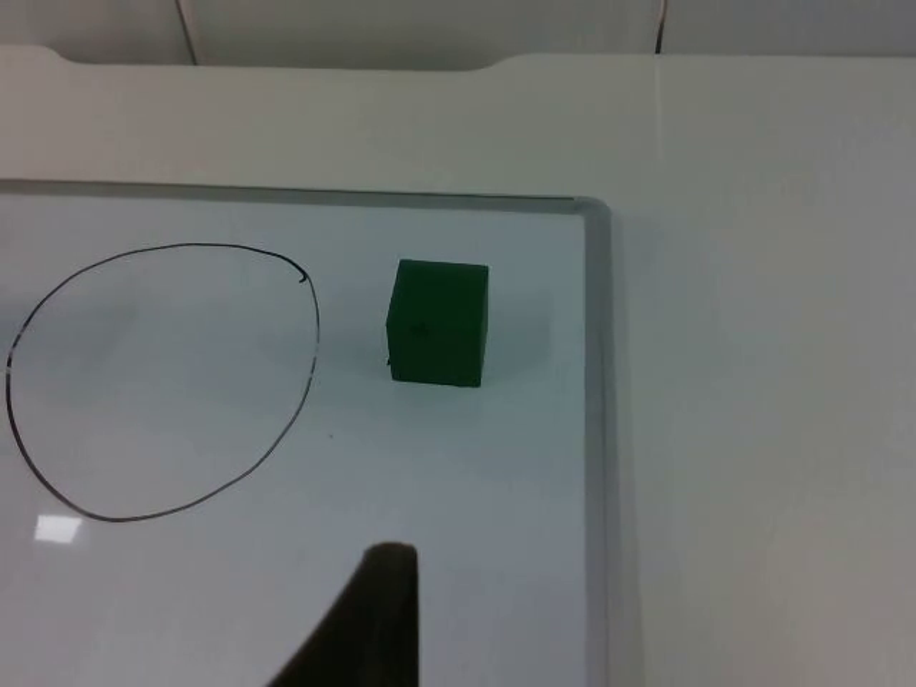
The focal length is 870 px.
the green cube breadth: 52 mm
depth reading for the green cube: 449 mm
